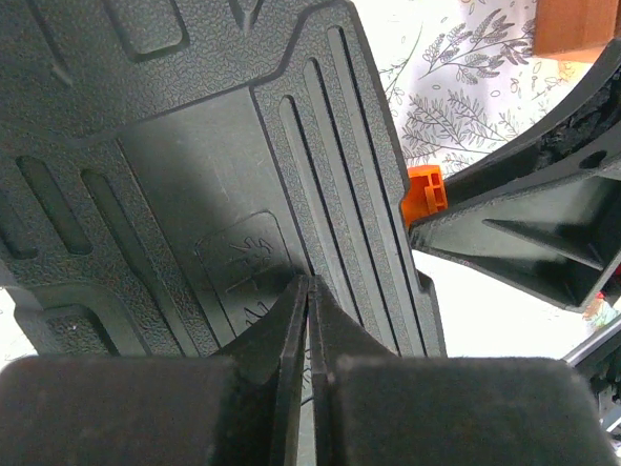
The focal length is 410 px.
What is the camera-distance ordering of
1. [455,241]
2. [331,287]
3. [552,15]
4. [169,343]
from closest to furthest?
1. [169,343]
2. [331,287]
3. [455,241]
4. [552,15]

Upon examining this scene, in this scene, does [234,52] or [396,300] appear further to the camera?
[396,300]

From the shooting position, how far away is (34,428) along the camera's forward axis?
0.102ft

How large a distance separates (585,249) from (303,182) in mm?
122

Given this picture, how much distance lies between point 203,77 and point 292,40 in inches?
1.22

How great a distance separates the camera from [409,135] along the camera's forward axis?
0.756 feet

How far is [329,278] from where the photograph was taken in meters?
0.153

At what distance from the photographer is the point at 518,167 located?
0.614ft

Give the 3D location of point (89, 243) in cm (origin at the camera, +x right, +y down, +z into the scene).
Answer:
(-6.1, 0.3, 11.3)

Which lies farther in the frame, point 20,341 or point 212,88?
point 20,341

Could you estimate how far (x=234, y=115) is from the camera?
0.124m

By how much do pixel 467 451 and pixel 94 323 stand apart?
0.380ft

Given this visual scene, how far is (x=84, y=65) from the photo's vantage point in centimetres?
10.4

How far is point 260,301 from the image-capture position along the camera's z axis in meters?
0.142

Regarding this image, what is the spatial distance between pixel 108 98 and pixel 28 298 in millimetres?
58

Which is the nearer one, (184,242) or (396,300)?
(184,242)

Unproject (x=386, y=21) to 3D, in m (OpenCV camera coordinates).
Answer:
(0.039, -0.110, 0.209)

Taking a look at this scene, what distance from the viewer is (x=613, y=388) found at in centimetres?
36.3

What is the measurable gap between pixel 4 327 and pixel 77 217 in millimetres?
98

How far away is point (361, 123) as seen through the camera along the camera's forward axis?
0.473 ft

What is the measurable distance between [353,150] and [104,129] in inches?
3.12

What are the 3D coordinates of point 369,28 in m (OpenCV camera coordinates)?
(0.030, -0.104, 0.206)

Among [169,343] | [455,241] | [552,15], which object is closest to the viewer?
[169,343]
